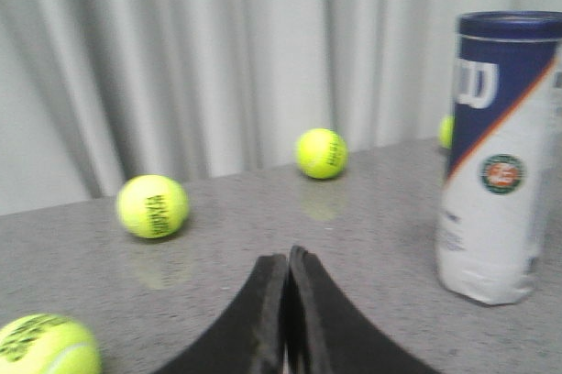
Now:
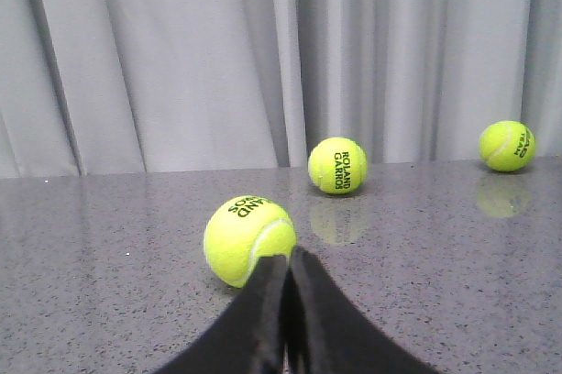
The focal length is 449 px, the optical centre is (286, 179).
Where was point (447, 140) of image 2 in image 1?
[270, 145]
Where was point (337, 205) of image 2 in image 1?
[160, 254]
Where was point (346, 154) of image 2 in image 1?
[160, 197]
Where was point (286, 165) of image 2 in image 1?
[99, 195]
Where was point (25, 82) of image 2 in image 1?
out of view
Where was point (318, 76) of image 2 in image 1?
[122, 93]
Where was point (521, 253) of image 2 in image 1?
hidden
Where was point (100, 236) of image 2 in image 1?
out of view
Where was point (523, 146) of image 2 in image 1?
[336, 154]
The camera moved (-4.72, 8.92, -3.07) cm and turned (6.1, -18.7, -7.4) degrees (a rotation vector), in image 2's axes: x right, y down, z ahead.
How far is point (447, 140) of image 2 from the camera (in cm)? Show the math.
In image 1: (270, 145)
Lens distortion: small
Corrected for the turn = (270, 145) rotated by (-6.1, 18.7, 7.4) degrees = (422, 201)
Parallax in y = 201 − 140 = 61 px
Pixels from centre = 201 − 179 = 22 px
Depth = (focal length × move down − pixels from centre × move ahead) ÷ parallax = (449 × 8.92 − 22 × (-3.07)) ÷ 61 = (4005.08 − (-67.54)) ÷ 61 = 4072.62 ÷ 61 = 66.8 cm
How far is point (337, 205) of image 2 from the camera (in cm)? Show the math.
In image 1: (160, 254)
Lens distortion: small
Corrected for the turn = (160, 254) rotated by (-6.1, 18.7, 7.4) degrees = (297, 293)
Parallax in y = 293 − 205 = 88 px
Pixels from centre = 293 − 179 = 114 px
Depth = (focal length × move down − pixels from centre × move ahead) ÷ parallax = (449 × 8.92 − 114 × (-3.07)) ÷ 88 = (4005.08 − (-349.98)) ÷ 88 = 4355.06 ÷ 88 = 49.5 cm
